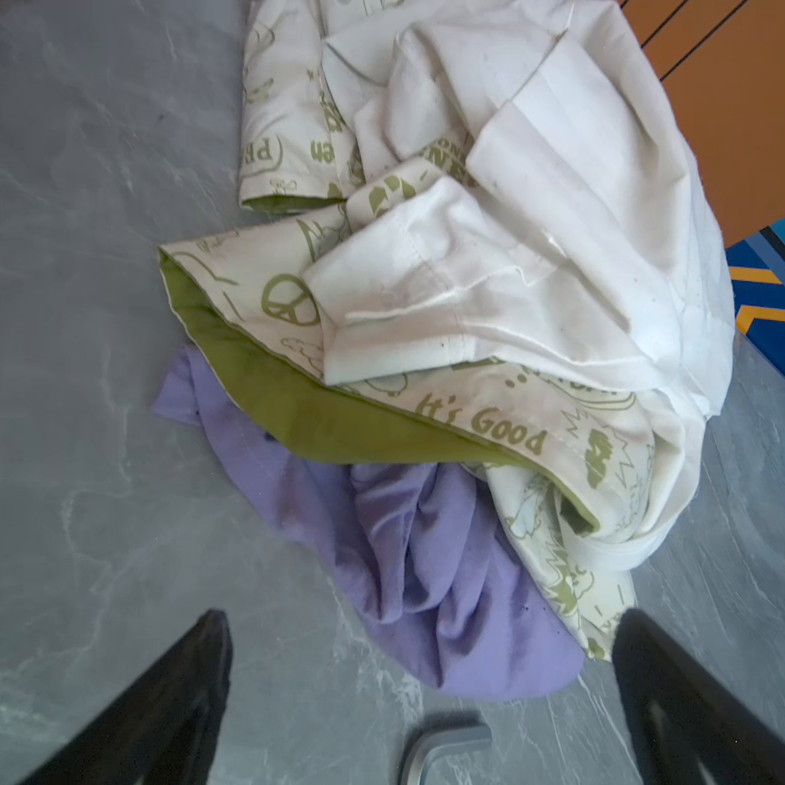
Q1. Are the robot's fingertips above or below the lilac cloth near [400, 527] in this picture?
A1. Below

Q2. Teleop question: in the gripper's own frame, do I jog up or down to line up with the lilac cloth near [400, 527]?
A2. Down

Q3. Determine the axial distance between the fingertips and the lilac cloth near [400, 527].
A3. About 9.0 centimeters

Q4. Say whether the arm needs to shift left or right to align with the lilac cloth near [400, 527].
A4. Left

